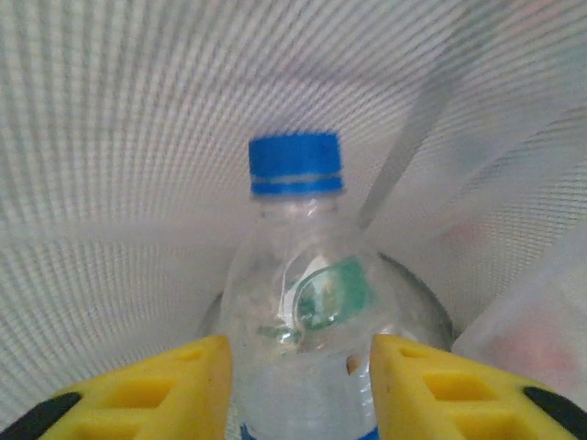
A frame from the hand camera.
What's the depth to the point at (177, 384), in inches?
2.7 in from the camera.

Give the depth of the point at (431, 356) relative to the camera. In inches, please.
I'd estimate 3.0 in.

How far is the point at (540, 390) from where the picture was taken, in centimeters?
Roughly 6.2 cm.

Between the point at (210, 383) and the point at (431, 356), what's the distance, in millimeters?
Estimated: 47 mm.

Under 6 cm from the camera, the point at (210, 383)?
no

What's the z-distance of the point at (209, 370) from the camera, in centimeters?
I'd estimate 7.4 cm.

